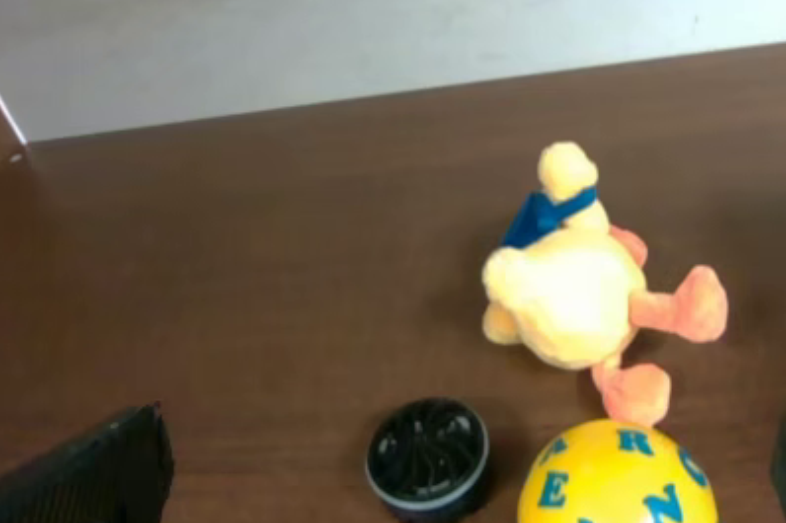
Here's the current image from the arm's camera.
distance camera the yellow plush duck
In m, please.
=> 0.289 m
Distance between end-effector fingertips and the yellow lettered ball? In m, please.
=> 0.135 m
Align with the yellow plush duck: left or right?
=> right
